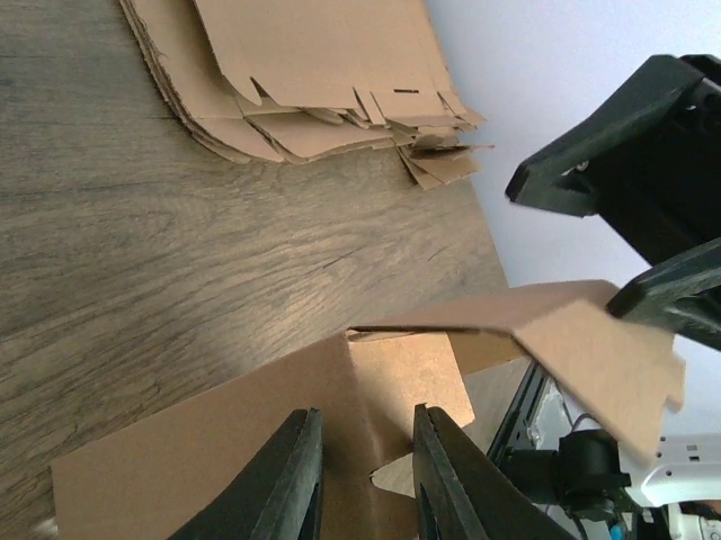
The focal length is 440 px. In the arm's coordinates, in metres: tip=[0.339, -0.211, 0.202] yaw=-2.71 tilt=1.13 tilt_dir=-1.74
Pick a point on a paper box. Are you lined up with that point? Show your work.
Paper box: pixel (143, 478)
Going straight down, the gripper lands at: (367, 434)
Gap right in the image ≈ -0.003 m
Gap up in the image ≈ -0.011 m
Image right, in the arm's axes = (cos(yaw), sin(yaw)) = (cos(-2.71), sin(-2.71)) = (-0.908, -0.418)
Image up, in the arm's axes = (-sin(yaw), cos(yaw)) = (0.418, -0.908)
Move = gap right · image right + gap up · image up = -0.003 · (-0.908, -0.418) + (-0.011) · (0.418, -0.908) = (-0.002, 0.011) m
Goal = tip + move = (0.339, -0.211) + (-0.002, 0.011) = (0.337, -0.200) m
Distance to move = √((-0.002)² + 0.011²) = 0.011 m
Lined up (within 0.02 m)? 0.011 < 0.02, so yes
